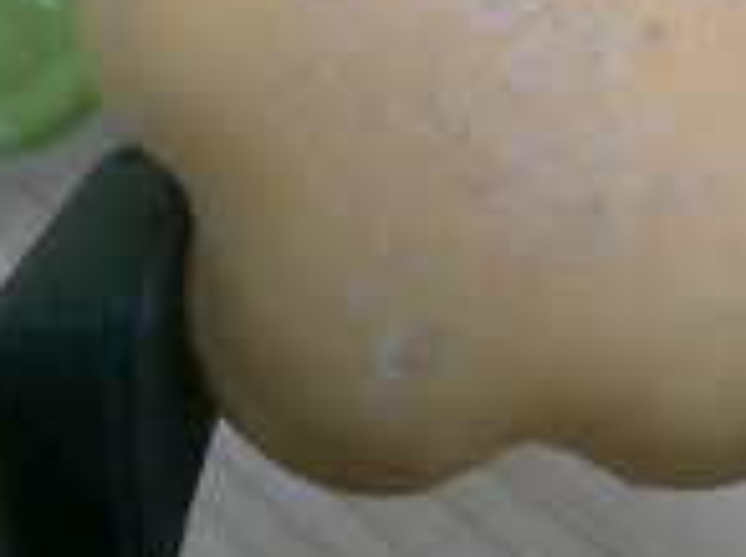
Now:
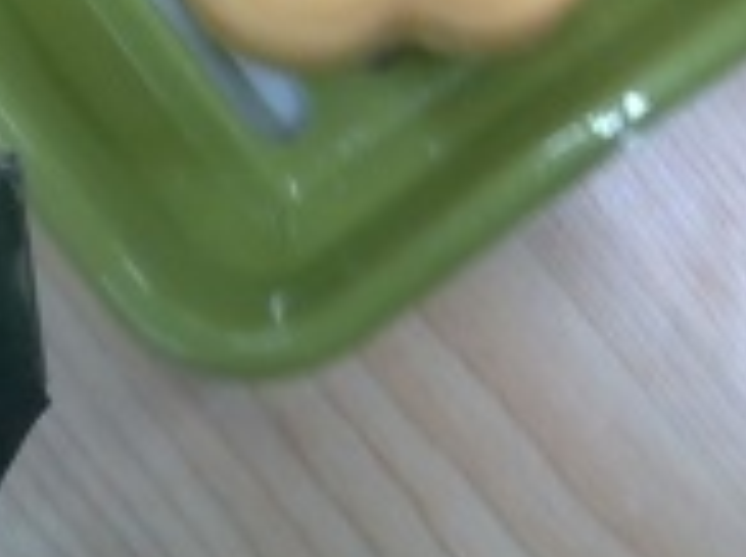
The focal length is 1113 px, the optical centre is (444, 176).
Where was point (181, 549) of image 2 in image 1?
out of view
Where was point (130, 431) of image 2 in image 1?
out of view
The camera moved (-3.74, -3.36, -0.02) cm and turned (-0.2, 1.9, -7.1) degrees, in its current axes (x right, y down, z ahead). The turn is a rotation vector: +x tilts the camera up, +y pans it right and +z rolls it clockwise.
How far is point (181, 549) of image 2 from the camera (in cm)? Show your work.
Same point in image 1: out of view, so can't triangulate
Depth by eye ≈ 16.7 cm
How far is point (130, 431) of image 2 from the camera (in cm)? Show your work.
Same point in image 1: out of view, so can't triangulate
Depth by eye ≈ 16.6 cm
